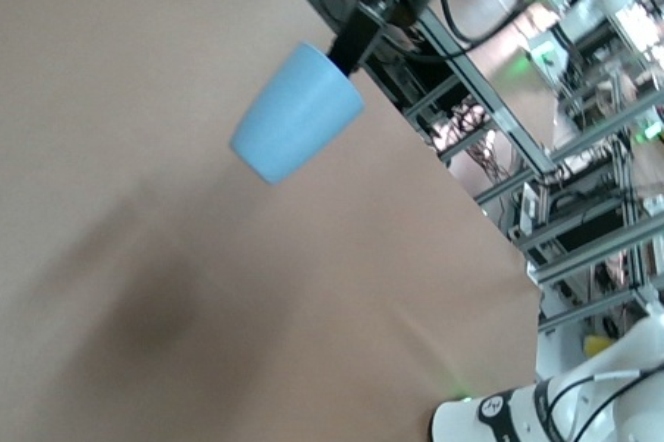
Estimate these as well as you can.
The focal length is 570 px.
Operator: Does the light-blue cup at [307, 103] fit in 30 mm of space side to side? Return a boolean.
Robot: False
